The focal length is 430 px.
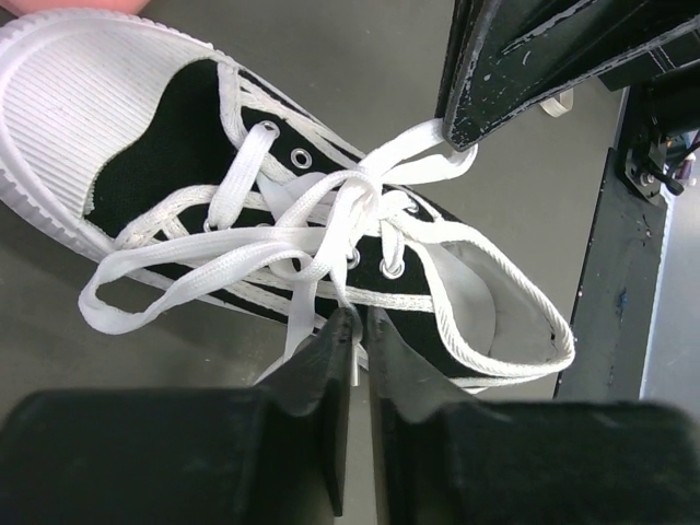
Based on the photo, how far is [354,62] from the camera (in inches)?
9.43

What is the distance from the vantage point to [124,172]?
0.451 feet

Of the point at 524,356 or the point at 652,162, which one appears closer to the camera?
the point at 524,356

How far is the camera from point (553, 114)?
344 millimetres

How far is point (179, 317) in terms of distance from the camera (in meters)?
0.180

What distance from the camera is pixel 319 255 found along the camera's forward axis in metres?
0.131

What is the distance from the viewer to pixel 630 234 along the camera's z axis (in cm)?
40.2

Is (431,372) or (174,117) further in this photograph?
(174,117)

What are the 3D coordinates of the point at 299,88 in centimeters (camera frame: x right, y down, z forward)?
(-2.9, -9.0, 21.9)

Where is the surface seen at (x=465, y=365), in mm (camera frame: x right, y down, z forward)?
(43, 40, 167)

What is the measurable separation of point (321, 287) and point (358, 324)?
0.79 inches

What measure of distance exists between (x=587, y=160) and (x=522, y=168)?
0.098 metres

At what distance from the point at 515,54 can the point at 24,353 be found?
0.192 meters

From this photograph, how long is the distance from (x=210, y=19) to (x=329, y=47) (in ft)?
0.210

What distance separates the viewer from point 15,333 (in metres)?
0.149

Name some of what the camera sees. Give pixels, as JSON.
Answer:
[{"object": "long white lace", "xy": [220, 257]}]

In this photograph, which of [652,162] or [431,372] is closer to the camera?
[431,372]

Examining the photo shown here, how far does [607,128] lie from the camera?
398 mm
